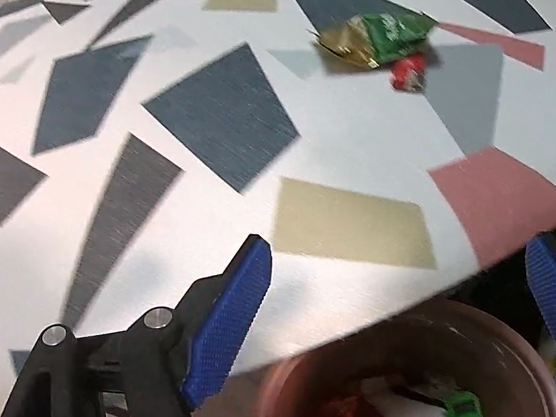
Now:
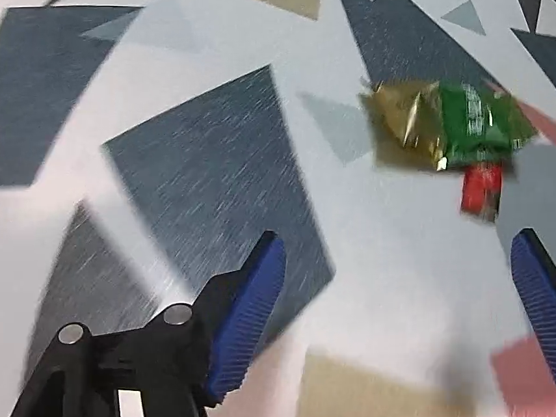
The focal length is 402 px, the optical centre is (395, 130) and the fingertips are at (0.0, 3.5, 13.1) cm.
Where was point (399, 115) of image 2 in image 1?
[334, 39]
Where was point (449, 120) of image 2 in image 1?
[373, 37]
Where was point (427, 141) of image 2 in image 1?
[358, 51]
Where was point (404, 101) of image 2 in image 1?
[337, 31]
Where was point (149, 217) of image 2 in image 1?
[174, 131]
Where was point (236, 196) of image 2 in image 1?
[231, 109]
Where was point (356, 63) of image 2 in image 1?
[307, 27]
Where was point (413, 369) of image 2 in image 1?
[366, 183]
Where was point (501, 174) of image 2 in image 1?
[422, 61]
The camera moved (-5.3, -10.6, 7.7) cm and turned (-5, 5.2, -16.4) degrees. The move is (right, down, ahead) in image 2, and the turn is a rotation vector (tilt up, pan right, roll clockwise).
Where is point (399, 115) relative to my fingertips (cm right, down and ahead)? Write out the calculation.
Match in image 1: (334, 39)
Lens distortion: small
With the camera's turn undone = (334, 39) rotated by (5, -5.2, 16.4) degrees = (329, -20)
Disparity in y = -20 - 115 = -135 px
Pixels from centre = -20 - 130 = -150 px
Depth = (focal length * move down - pixels from centre * move ahead) / disparity = (402 * (-10.6) - (-150) * 7.7) / (-135) = (-4261.2 - (-1155)) / (-135) = -3106.2 / (-135) = 23.0 cm
Right of the camera = (x - centre x) * depth / focal length = (399 - 395) * 23.0 / 402 = 0.2 cm
Down from the camera = (y - centre y) * depth / focal length = (115 - 130) * 23.0 / 402 = -0.9 cm
Offset = (right, down, depth) - fingertips = (0.2, -0.9, 23.0) - (0.0, 3.5, 13.1) = (0.2, -4.4, 9.9) cm
Between the fingers? no
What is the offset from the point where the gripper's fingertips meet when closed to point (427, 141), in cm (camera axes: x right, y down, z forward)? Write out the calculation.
Match in image 1: (358, 51)
Lens distortion: small
With the camera's turn undone = (358, 51) rotated by (5, -5.2, 16.4) degrees = (350, 0)
Disparity in y = 0 - 141 = -141 px
Pixels from centre = 0 - 130 = -130 px
Depth = (focal length * move down - pixels from centre * move ahead) / disparity = (402 * (-10.6) - (-130) * 7.7) / (-141) = (-4261.2 - (-1001)) / (-141) = -3260.2 / (-141) = 23.1 cm
Right of the camera = (x - centre x) * depth / focal length = (427 - 395) * 23.1 / 402 = 1.8 cm
Down from the camera = (y - centre y) * depth / focal length = (141 - 130) * 23.1 / 402 = 0.6 cm
Offset = (right, down, depth) - fingertips = (1.8, 0.6, 23.1) - (0.0, 3.5, 13.1) = (1.8, -2.9, 10.0) cm
Between the fingers? no
